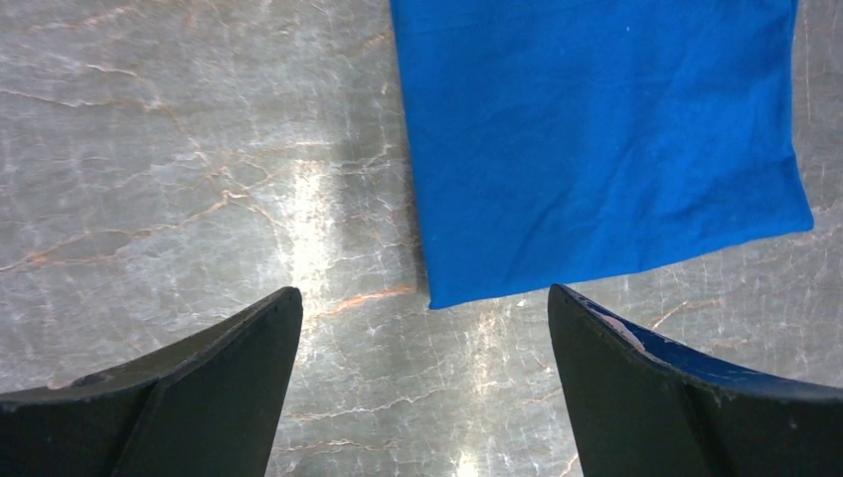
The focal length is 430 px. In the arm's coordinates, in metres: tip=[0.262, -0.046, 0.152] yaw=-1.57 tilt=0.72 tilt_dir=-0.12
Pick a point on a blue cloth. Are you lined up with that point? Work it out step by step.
Blue cloth: at (598, 109)
Where the gripper would land if it went straight down: (401, 231)
Error right in the picture ≈ 0.131 m
Error up in the picture ≈ 0.081 m
Picture right, in the arm's axes = (cos(yaw), sin(yaw)) = (cos(-1.57), sin(-1.57)) = (0.001, -1.000)
Picture up, in the arm's axes = (-sin(yaw), cos(yaw)) = (1.000, 0.001)
Move = error right × picture right + error up × picture up = 0.131 × (0.001, -1.000) + 0.081 × (1.000, 0.001) = (0.081, -0.131) m
New position = tip + move = (0.262, -0.046) + (0.081, -0.131) = (0.343, -0.177) m
Distance to move = √(0.081² + (-0.131)²) = 0.154 m
Lined up (within 0.02 m)? 0.154 ≥ 0.02, so no
